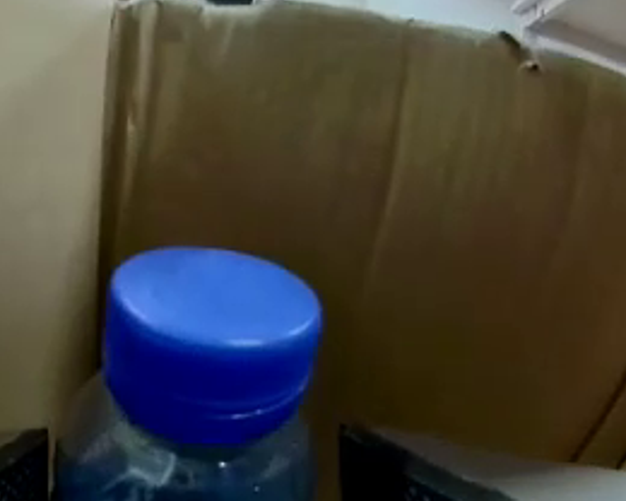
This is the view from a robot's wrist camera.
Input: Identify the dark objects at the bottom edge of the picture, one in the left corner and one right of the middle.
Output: They appear to be the fingertips of the gripper.
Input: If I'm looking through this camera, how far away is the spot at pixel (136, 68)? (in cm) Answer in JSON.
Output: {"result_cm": 14.3}
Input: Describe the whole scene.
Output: A clear plastic bottle with a blue screw cap stands in front of a brown cardboard surface that looks like the inside of a box. Dark gripper fingertips show at the bottom edge on either side of the bottle. Some white surfaces are visible at the top of the picture.
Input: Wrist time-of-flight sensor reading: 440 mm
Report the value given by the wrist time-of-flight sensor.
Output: The wrist time-of-flight sensor reads 440 mm.
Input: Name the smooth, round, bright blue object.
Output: A bottle cap
